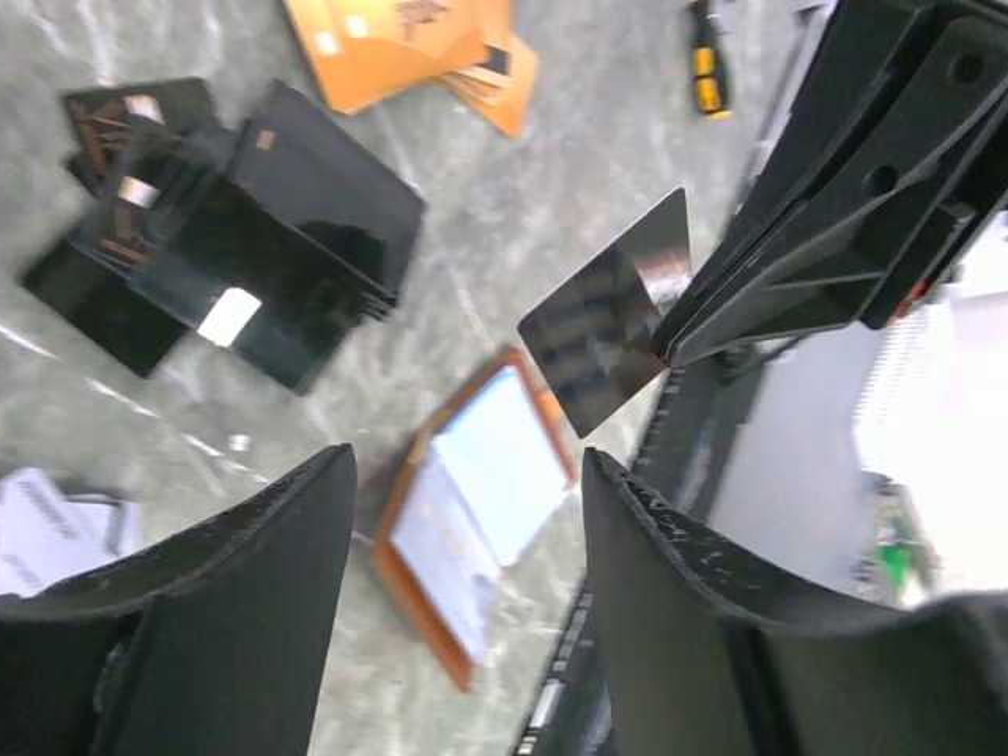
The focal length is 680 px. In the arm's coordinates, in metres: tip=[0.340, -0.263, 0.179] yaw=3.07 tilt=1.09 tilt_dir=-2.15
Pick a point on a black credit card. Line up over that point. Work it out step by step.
Black credit card: at (174, 103)
Spot straight below the gripper: (191, 421)
Error right in the image ~ -0.012 m
Error up in the image ~ 0.121 m
Image right, in the arm's axes = (cos(yaw), sin(yaw)) = (cos(3.07), sin(3.07)) = (-0.997, 0.072)
Image up, in the arm's axes = (-sin(yaw), cos(yaw)) = (-0.072, -0.997)
Move = error right * image right + error up * image up = -0.012 * (-0.997, 0.072) + 0.121 * (-0.072, -0.997) = (0.003, -0.122) m
Goal = tip + move = (0.340, -0.263) + (0.003, -0.122) = (0.343, -0.385) m
Distance to move = sqrt(0.003**2 + (-0.122)**2) = 0.122 m
Lined up already (within 0.02 m)? 0.122 >= 0.02, so no
